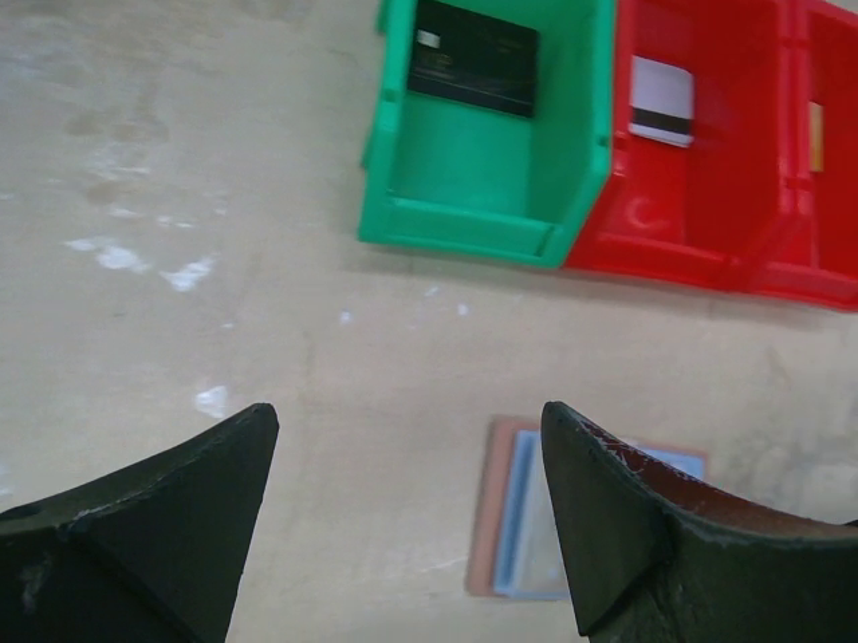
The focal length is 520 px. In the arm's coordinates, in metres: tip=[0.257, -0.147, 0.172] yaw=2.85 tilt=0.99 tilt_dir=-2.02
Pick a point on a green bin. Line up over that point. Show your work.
Green bin: at (456, 221)
Going straight down, the gripper lands at: (353, 407)
Error right in the image ≈ 0.048 m
Error up in the image ≈ 0.099 m
Image right, in the arm's axes = (cos(yaw), sin(yaw)) = (cos(2.85), sin(2.85)) = (-0.958, 0.287)
Image up, in the arm's axes = (-sin(yaw), cos(yaw)) = (-0.287, -0.958)
Move = error right × image right + error up × image up = 0.048 × (-0.958, 0.287) + 0.099 × (-0.287, -0.958) = (-0.074, -0.081) m
Target = tip + move = (0.257, -0.147) + (-0.074, -0.081) = (0.183, -0.228) m
Length of the move = √((-0.074)² + (-0.081)²) = 0.110 m
Already lined up (within 0.02 m)? 0.110 ≥ 0.02, so no
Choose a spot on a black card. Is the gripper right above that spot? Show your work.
Black card: at (472, 56)
Going straight down, the gripper lands at: (353, 407)
Error right in the image ≈ 0.068 m
Error up in the image ≈ 0.222 m
Image right, in the arm's axes = (cos(yaw), sin(yaw)) = (cos(2.85), sin(2.85)) = (-0.958, 0.287)
Image up, in the arm's axes = (-sin(yaw), cos(yaw)) = (-0.287, -0.958)
Move = error right × image right + error up × image up = 0.068 × (-0.958, 0.287) + 0.222 × (-0.287, -0.958) = (-0.129, -0.193) m
Target = tip + move = (0.257, -0.147) + (-0.129, -0.193) = (0.128, -0.340) m
Length of the move = √((-0.129)² + (-0.193)²) = 0.232 m
Lined up (within 0.02 m)? 0.232 ≥ 0.02, so no
